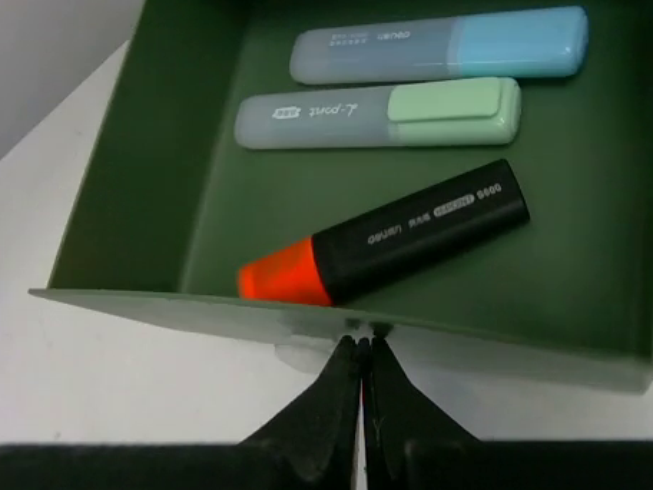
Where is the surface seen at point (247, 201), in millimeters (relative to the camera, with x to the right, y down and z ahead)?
(-33, -18, 244)

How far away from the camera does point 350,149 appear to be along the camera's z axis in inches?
8.93

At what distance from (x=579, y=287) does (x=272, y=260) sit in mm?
102

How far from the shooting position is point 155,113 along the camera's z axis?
0.233 meters

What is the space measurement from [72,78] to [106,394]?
0.371 metres

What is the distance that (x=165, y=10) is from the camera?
0.235m

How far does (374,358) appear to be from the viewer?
0.123 m

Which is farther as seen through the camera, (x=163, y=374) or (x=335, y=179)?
(x=163, y=374)

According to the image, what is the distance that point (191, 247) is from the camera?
249 mm

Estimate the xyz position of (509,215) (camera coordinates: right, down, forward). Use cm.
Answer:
(5.8, -0.9, 17.5)

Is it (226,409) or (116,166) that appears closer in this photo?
(116,166)

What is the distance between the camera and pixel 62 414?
33.9 centimetres

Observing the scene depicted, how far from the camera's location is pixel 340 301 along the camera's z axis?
19.3 centimetres

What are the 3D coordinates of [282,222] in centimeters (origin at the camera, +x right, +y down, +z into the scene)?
(-1.7, -0.9, 23.1)

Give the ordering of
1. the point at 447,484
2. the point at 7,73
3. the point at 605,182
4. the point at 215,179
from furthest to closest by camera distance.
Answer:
the point at 7,73 → the point at 215,179 → the point at 605,182 → the point at 447,484

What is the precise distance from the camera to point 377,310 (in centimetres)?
19.6

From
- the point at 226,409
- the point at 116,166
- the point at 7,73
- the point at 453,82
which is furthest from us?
the point at 7,73

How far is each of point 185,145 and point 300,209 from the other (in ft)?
0.194

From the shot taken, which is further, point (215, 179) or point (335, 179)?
point (215, 179)

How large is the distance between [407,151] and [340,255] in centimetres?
5.4

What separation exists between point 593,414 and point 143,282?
0.613ft

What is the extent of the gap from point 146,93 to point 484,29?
13.2cm

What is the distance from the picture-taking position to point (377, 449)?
79 mm
